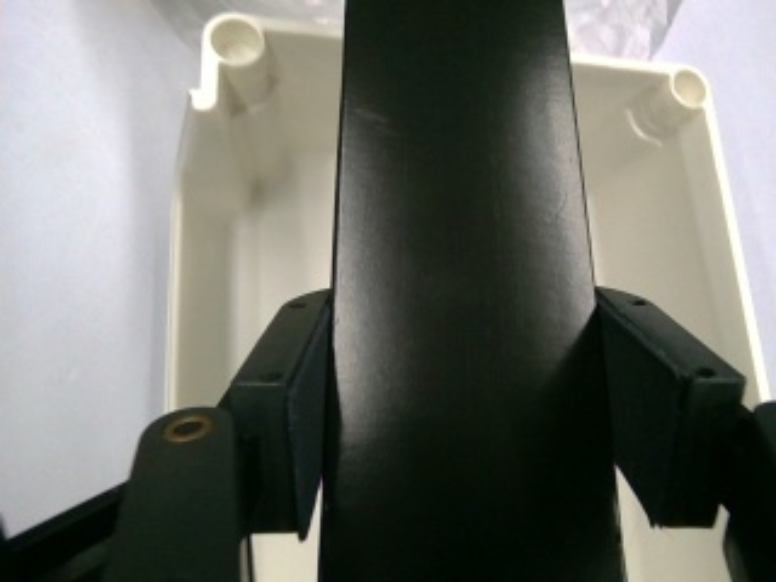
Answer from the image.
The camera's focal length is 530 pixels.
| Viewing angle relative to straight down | 16° |
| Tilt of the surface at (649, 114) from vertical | 8° |
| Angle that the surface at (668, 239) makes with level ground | 86° |
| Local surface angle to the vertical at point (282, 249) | 90° |
